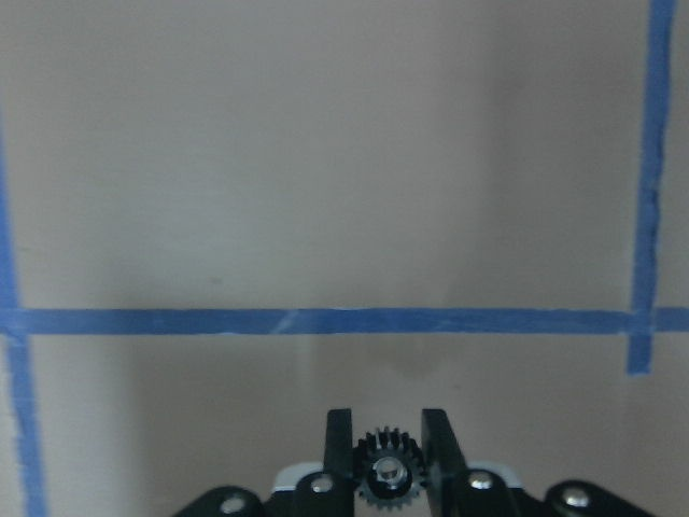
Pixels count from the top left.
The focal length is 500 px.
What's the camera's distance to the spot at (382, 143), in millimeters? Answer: Its depth is about 184 mm.
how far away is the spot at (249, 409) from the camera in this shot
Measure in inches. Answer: Looks like 7.8 in.
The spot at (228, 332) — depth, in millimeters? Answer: 192 mm from the camera.
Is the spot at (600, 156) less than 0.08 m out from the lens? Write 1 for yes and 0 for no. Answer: 0
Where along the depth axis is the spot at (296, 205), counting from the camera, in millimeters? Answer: I'd estimate 187 mm.
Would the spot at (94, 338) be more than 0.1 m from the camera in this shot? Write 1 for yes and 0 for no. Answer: 1
